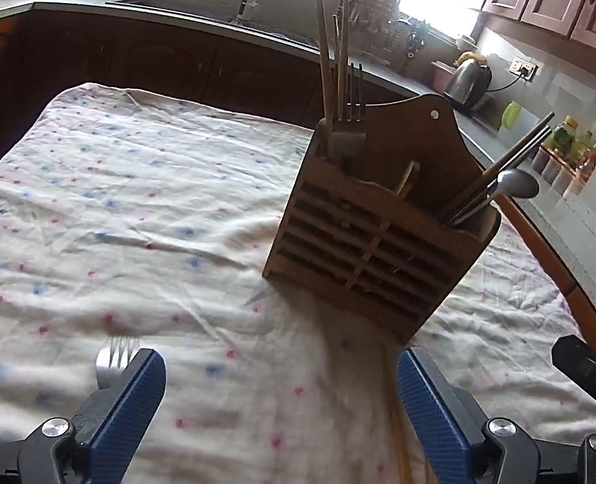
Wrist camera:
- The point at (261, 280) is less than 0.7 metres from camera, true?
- Yes
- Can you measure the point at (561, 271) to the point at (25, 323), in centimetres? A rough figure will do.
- 78 centimetres
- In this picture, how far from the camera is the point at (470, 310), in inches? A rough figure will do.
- 15 inches
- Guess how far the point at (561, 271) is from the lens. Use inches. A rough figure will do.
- 23 inches
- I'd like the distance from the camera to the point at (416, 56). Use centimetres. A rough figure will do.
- 157 centimetres
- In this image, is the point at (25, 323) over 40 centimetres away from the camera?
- No
